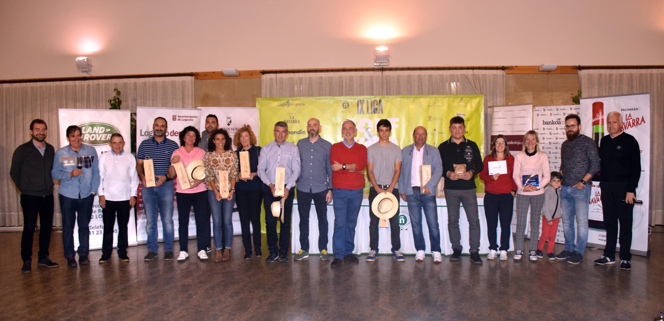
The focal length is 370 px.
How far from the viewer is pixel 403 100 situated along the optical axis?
6152mm

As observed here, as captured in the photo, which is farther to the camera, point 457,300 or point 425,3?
point 425,3

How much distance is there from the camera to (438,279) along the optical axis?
3.65 meters

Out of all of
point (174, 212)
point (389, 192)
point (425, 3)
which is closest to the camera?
point (389, 192)

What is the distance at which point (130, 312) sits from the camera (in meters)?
2.96

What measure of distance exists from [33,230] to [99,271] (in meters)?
0.89

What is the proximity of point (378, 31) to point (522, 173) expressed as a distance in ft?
12.8

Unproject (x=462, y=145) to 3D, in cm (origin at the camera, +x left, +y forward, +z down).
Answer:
(-149, 421, -17)

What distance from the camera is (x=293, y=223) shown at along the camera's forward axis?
15.0 ft

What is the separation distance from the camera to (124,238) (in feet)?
14.6

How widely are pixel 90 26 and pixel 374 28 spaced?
18.3ft

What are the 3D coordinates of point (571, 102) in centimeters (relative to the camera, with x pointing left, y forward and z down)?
(-442, 679, -106)

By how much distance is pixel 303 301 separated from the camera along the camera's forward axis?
123 inches

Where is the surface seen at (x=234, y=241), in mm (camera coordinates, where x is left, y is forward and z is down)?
(1441, 5441, 1190)

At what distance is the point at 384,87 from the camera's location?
22.7 feet

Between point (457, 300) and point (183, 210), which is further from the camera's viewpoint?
point (183, 210)

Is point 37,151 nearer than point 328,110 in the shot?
Yes

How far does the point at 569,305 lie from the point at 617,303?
43cm

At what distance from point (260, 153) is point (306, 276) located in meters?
1.45

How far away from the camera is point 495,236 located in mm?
4273

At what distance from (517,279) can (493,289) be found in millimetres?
432

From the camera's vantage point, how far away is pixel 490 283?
353cm

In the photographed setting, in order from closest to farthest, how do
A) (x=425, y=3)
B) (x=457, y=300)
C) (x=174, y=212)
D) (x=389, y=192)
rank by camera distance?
1. (x=457, y=300)
2. (x=389, y=192)
3. (x=174, y=212)
4. (x=425, y=3)
